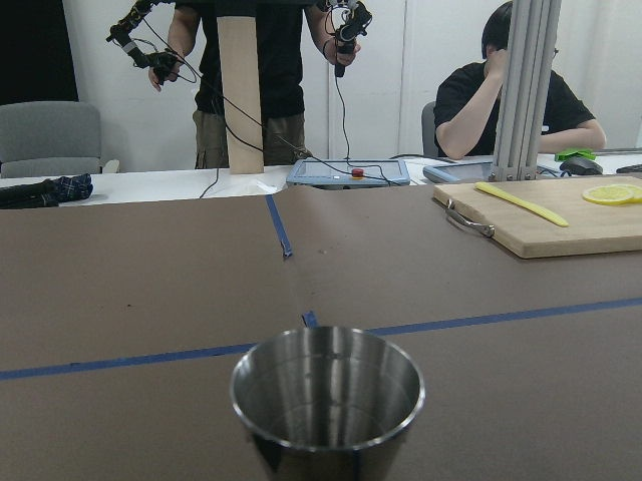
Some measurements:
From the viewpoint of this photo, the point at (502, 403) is 0.278 meters away.
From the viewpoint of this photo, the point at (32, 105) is 2.045 meters away.
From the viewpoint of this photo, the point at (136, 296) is 0.407 meters away.
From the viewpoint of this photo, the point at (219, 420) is 0.266 meters away.
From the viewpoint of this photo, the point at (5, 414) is 0.271 meters away.
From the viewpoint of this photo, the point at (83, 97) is 2.286 meters away.
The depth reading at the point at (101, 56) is 2.242 meters.
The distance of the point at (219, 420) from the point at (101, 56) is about 2.430 meters.
